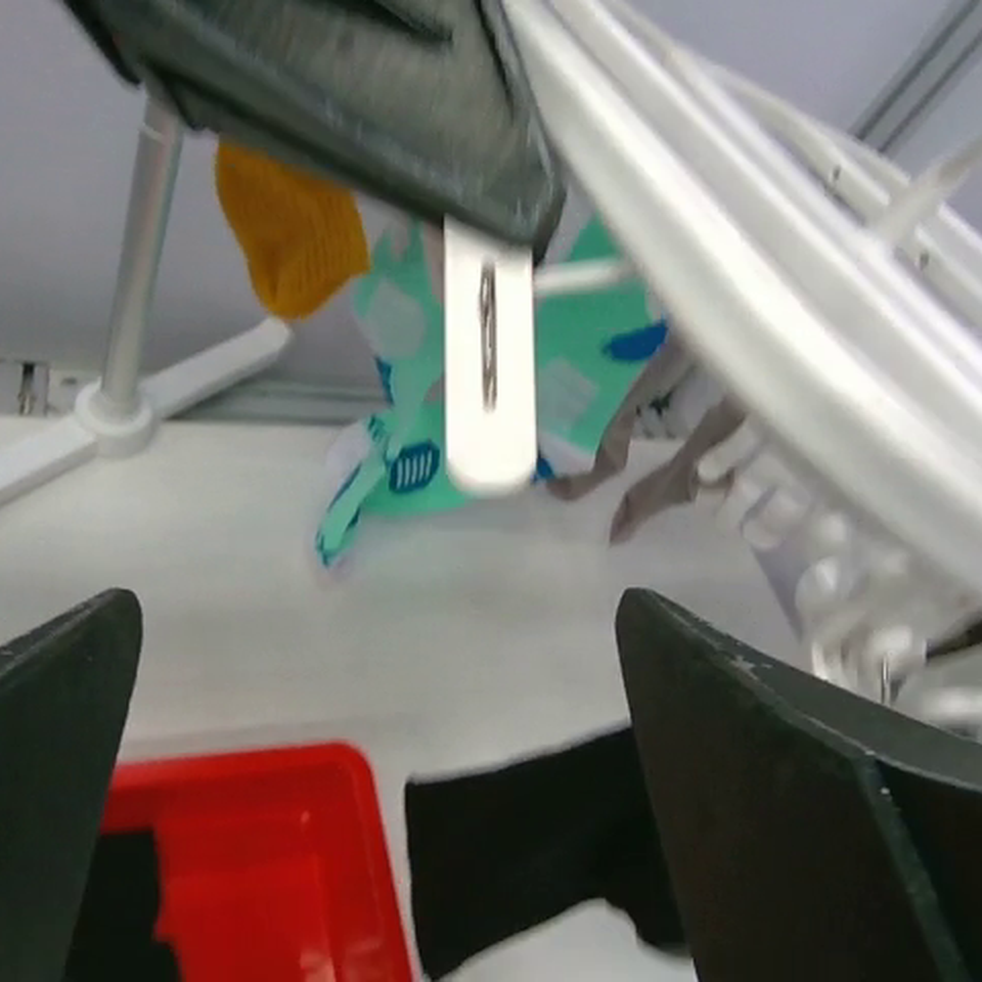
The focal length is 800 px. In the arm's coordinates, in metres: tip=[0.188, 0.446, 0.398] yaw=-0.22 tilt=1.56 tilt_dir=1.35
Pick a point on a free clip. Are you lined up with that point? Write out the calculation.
Free clip: pixel (485, 359)
Where the gripper would land if lowered straight down: (135, 955)
Gap right in the image ≈ 0.002 m
Gap up in the image ≈ 0.023 m
Image right, in the arm's axes = (cos(yaw), sin(yaw)) = (cos(-0.22), sin(-0.22)) = (0.976, -0.218)
Image up, in the arm's axes = (-sin(yaw), cos(yaw)) = (0.218, 0.976)
Move = gap right × image right + gap up × image up = 0.002 × (0.976, -0.218) + 0.023 × (0.218, 0.976) = (0.007, 0.022) m
Target = tip + move = (0.188, 0.446) + (0.007, 0.022) = (0.195, 0.468) m
Distance to move = √(0.007² + 0.022²) = 0.023 m
Lined up (within 0.02 m)? 0.023 ≥ 0.02, so no
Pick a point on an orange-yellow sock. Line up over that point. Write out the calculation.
Orange-yellow sock: pixel (287, 226)
Where the gripper would land if lowered straight down: (135, 955)
Gap right in the image ≈ -0.022 m (measured parallel to the ground, though from here the point appears right of the landing spot)
Gap up in the image ≈ 0.184 m
Image right, in the arm's axes = (cos(yaw), sin(yaw)) = (cos(-0.22), sin(-0.22)) = (0.976, -0.218)
Image up, in the arm's axes = (-sin(yaw), cos(yaw)) = (0.218, 0.976)
Move = gap right × image right + gap up × image up = -0.022 × (0.976, -0.218) + 0.184 × (0.218, 0.976) = (0.019, 0.184) m
Target = tip + move = (0.188, 0.446) + (0.019, 0.184) = (0.207, 0.630) m
Distance to move = √(0.019² + 0.184²) = 0.185 m
Lined up to begin with (within 0.02 m)? 0.185 ≥ 0.02, so no
